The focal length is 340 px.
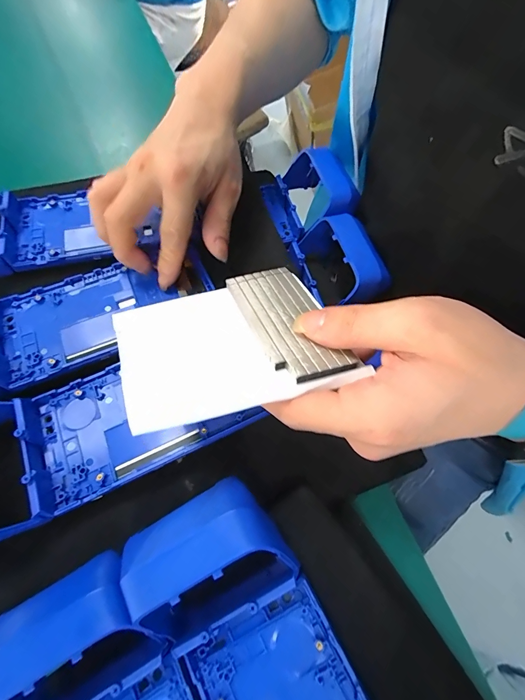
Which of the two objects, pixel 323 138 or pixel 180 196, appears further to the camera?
pixel 323 138

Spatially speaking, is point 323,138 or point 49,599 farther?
point 323,138

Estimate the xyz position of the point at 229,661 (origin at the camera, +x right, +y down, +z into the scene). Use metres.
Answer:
(-0.018, 0.171, 0.189)

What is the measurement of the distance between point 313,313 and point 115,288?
0.588 feet

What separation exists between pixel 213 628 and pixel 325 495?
93 millimetres

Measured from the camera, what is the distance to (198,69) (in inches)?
10.73

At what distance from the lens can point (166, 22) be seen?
36.76 inches

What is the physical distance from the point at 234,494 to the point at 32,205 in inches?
12.47

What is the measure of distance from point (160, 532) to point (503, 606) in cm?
118.2

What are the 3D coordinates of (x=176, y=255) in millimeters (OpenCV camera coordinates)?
(-65, -72, 260)

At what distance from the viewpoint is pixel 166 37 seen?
0.956m

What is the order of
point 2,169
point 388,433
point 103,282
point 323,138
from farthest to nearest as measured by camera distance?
point 323,138, point 2,169, point 103,282, point 388,433

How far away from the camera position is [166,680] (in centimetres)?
19.2

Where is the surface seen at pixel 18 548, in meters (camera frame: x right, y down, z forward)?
(-0.147, 0.119, 0.207)

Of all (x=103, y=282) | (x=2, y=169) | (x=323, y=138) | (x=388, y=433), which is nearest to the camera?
(x=388, y=433)

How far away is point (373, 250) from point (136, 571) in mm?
266

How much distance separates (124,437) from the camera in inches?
9.02

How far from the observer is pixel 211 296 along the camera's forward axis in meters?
0.220

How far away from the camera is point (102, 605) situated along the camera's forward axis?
0.576ft

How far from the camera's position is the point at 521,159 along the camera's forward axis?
153 mm

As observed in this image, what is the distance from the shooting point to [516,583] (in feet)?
3.186

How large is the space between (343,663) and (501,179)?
0.254 metres

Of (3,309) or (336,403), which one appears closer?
(336,403)
